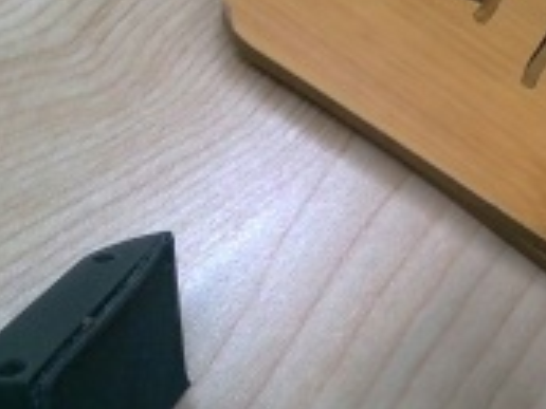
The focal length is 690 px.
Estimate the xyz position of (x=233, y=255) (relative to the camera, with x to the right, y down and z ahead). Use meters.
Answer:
(-0.006, 0.009, 0.117)

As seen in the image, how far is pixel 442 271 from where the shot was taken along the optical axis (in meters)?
0.12

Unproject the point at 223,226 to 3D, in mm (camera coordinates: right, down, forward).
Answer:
(-8, 4, 119)

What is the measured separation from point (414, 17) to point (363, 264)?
0.05 meters

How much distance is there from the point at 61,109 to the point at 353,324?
2.45 inches

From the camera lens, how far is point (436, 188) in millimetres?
126

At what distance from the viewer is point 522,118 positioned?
126 mm

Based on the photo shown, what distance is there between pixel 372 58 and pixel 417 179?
24mm

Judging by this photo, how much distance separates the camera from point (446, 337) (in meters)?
0.11

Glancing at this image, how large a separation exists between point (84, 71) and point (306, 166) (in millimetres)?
43

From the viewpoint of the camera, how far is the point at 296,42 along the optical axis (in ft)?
0.42

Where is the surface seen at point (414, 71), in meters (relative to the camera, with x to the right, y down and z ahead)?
(0.027, -0.025, 0.128)

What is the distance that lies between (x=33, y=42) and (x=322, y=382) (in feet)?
0.26

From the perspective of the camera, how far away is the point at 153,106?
0.421 feet

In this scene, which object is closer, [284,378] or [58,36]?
[284,378]

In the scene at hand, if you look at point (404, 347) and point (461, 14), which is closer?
point (404, 347)

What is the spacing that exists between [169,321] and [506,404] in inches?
2.29

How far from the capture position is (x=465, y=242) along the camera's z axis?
0.12 meters

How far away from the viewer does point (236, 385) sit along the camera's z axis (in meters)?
0.11

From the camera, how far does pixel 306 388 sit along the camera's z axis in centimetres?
10.9
